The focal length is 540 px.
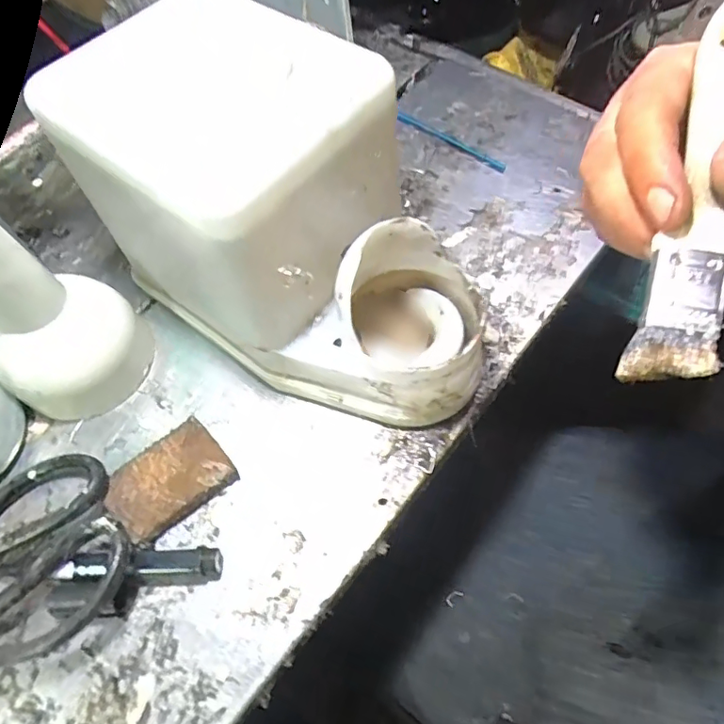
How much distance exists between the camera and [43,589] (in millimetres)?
310

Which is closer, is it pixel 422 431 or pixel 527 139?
pixel 422 431

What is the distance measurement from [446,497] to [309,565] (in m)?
0.288

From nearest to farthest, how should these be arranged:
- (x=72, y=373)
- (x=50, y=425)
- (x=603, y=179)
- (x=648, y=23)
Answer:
(x=603, y=179) → (x=72, y=373) → (x=50, y=425) → (x=648, y=23)

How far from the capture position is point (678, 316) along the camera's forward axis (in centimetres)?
17.4

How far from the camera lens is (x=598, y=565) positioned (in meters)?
0.460

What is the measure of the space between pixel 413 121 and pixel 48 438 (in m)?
0.389

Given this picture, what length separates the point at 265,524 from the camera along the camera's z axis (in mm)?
320

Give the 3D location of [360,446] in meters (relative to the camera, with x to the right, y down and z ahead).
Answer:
(-0.001, 0.055, 0.343)

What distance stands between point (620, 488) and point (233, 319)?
38.8cm

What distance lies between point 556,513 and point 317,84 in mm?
430

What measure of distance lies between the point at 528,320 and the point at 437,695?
32.3 centimetres

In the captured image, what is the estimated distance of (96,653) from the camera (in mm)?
292

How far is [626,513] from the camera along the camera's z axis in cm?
47.1

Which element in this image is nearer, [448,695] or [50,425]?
[50,425]

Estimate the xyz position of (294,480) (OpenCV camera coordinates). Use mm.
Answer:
(-41, 74, 334)

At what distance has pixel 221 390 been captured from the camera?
0.370 m

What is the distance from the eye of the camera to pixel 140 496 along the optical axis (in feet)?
1.059

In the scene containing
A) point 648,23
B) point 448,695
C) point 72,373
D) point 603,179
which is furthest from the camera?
point 648,23

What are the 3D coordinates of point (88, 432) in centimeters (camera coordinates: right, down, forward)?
(-17.7, 4.7, 36.1)

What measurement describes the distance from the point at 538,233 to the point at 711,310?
0.881 ft

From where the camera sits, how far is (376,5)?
0.608 meters

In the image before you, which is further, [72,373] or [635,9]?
[635,9]
